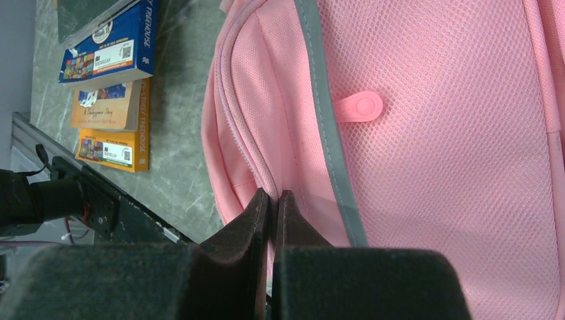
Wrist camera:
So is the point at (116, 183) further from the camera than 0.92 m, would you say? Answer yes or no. no
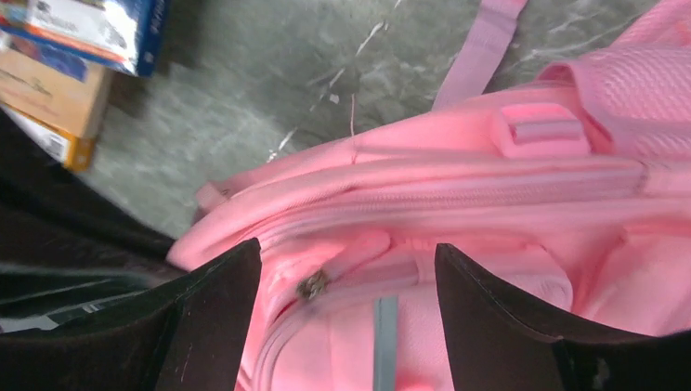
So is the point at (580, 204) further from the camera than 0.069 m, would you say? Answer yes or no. yes
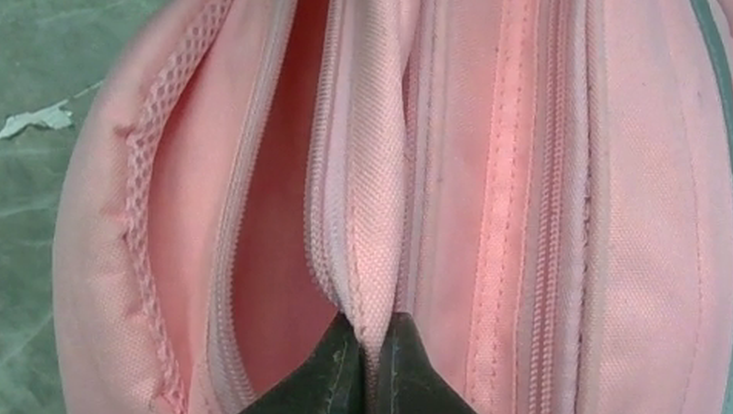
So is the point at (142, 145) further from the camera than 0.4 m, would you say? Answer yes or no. no
